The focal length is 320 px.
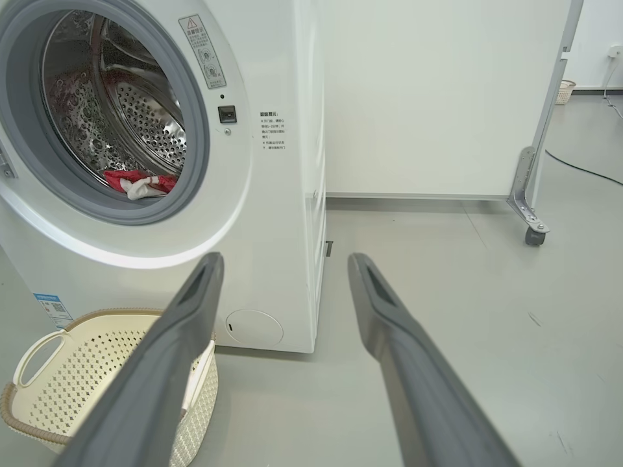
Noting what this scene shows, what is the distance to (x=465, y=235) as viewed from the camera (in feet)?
3.116

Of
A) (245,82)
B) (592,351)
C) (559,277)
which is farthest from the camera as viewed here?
(559,277)

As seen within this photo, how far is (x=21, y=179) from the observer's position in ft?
1.466

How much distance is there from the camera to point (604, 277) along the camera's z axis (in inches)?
29.51

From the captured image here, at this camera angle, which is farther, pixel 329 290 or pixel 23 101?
pixel 329 290

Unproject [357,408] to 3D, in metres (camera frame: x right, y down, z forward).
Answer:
(0.073, 0.274, 0.489)

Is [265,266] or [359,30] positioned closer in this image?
[265,266]

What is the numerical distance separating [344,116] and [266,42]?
625 mm

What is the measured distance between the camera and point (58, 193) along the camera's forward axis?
17.77 inches

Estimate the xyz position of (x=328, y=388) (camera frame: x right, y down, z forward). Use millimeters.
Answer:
(29, 261, 522)

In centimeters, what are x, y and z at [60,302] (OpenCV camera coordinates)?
(-49.1, 13.3, 55.5)

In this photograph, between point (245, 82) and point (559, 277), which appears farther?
point (559, 277)

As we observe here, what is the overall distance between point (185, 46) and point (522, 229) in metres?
0.969

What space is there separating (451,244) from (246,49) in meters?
0.761

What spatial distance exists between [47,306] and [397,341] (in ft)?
2.466

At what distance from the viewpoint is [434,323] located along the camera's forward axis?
25.59 inches

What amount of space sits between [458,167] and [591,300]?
1.485ft

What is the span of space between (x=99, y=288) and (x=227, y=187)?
32.4 cm

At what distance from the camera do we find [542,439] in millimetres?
443

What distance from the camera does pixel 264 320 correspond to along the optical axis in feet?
1.720

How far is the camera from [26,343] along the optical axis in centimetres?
60.4

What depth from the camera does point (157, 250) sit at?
0.484m

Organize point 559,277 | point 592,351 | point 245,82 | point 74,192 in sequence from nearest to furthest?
point 245,82 → point 74,192 → point 592,351 → point 559,277
